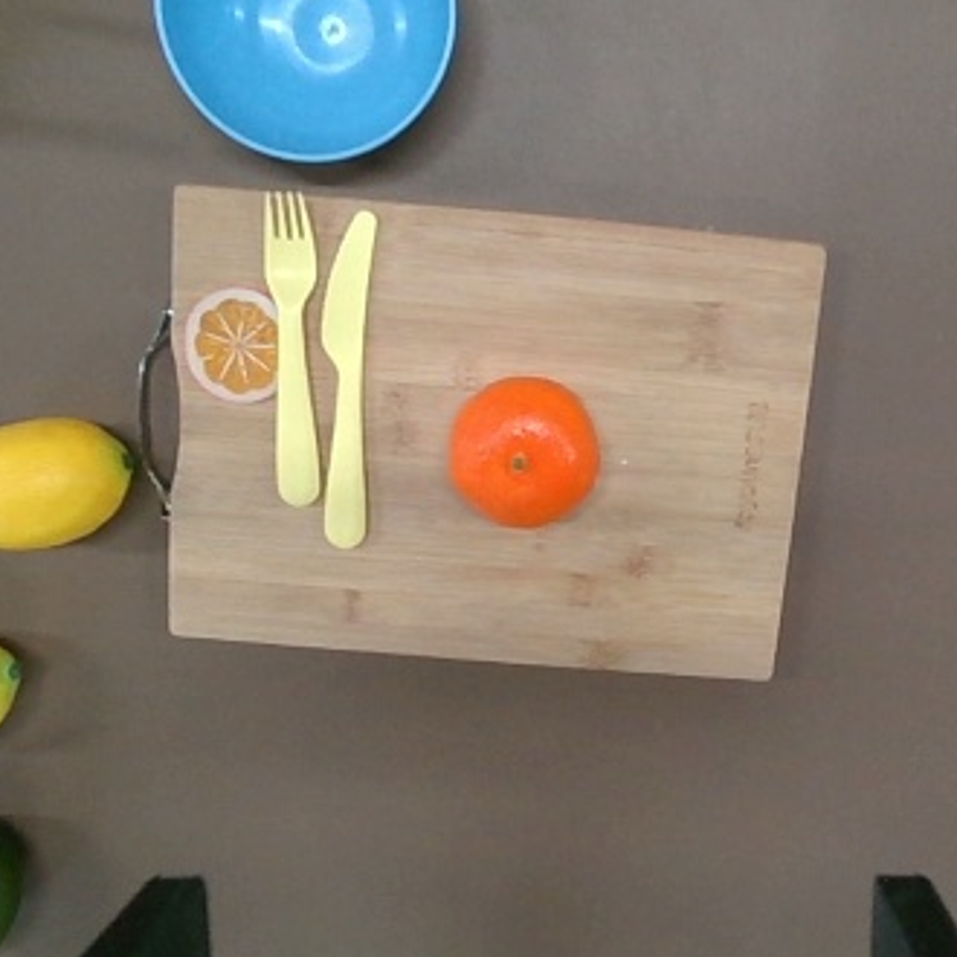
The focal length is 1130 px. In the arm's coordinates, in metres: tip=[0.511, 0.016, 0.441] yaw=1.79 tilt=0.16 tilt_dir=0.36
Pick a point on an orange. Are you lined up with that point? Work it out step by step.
Orange: at (526, 448)
Where the gripper would land: (574, 406)
Error right in the image ≈ -0.023 m
Error up in the image ≈ -0.014 m
Image right, in the arm's axes = (cos(yaw), sin(yaw)) = (cos(1.79), sin(1.79)) = (-0.217, 0.976)
Image up, in the arm's axes = (-sin(yaw), cos(yaw)) = (-0.976, -0.217)
Move = error right × image right + error up × image up = -0.023 × (-0.217, 0.976) + (-0.014) × (-0.976, -0.217) = (0.019, -0.019) m
Target = tip + move = (0.511, 0.016) + (0.019, -0.019) = (0.530, -0.003) m
Length of the move = √(0.019² + (-0.019)²) = 0.027 m
Lined up (within 0.02 m)? 0.027 ≥ 0.02, so no
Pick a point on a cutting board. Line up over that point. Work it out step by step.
Cutting board: at (680, 334)
Where the gripper would land: (574, 406)
Error right in the image ≈ 0.055 m
Error up in the image ≈ 0.030 m
Image right, in the arm's axes = (cos(yaw), sin(yaw)) = (cos(1.79), sin(1.79)) = (-0.217, 0.976)
Image up, in the arm's axes = (-sin(yaw), cos(yaw)) = (-0.976, -0.217)
Move = error right × image right + error up × image up = 0.055 × (-0.217, 0.976) + 0.030 × (-0.976, -0.217) = (-0.041, 0.047) m
Target = tip + move = (0.511, 0.016) + (-0.041, 0.047) = (0.470, 0.063) m
Length of the move = √((-0.041)² + 0.047²) = 0.062 m
Lined up before the move (within 0.02 m)? 0.062 ≥ 0.02, so no
